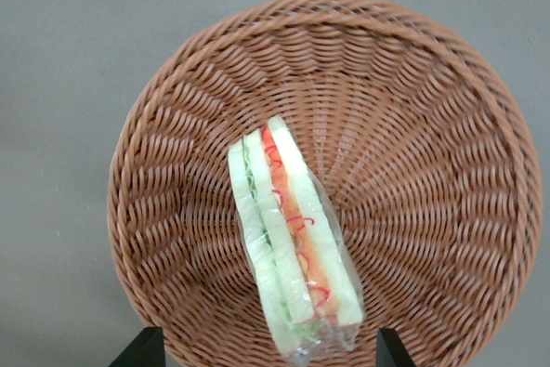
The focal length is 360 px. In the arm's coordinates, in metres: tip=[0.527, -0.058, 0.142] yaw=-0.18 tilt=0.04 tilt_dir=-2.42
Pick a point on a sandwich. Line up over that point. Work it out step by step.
Sandwich: pixel (289, 241)
Where the gripper would land: (276, 312)
Offset right in the image ≈ 0.005 m
Offset up in the image ≈ 0.032 m
Image right, in the arm's axes = (cos(yaw), sin(yaw)) = (cos(-0.18), sin(-0.18)) = (0.984, -0.179)
Image up, in the arm's axes = (-sin(yaw), cos(yaw)) = (0.179, 0.984)
Move = offset right × image right + offset up × image up = 0.005 × (0.984, -0.179) + 0.032 × (0.179, 0.984) = (0.011, 0.031) m
Target = tip + move = (0.527, -0.058) + (0.011, 0.031) = (0.538, -0.027) m
Distance to move = √(0.011² + 0.031²) = 0.033 m
Lined up before moving (within 0.02 m)? 0.033 ≥ 0.02, so no
